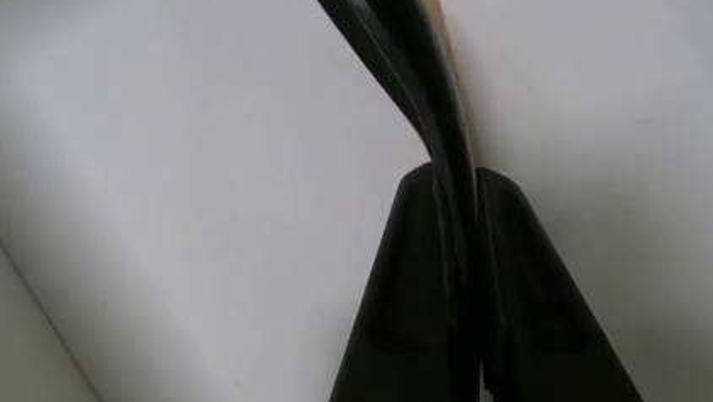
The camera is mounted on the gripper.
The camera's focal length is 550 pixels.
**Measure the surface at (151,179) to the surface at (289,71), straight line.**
52 millimeters

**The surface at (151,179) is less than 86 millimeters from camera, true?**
no

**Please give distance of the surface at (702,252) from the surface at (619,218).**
22 millimeters

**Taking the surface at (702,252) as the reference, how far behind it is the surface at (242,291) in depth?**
33 millimeters

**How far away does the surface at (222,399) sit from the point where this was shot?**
163 millimeters

